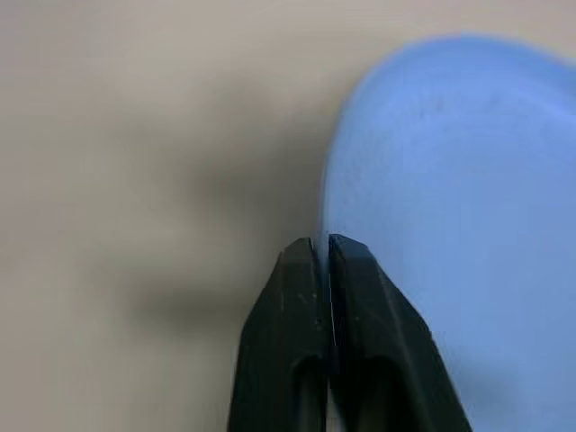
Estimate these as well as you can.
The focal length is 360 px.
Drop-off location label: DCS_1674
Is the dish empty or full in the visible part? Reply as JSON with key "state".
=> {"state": "empty"}
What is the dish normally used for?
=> Holding or serving food
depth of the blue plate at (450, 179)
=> Depth: 14.0 cm.
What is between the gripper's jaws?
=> The rim of the blue dish is between the gripper's jaws.
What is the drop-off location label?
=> The drop-off location label is DCS_1674.
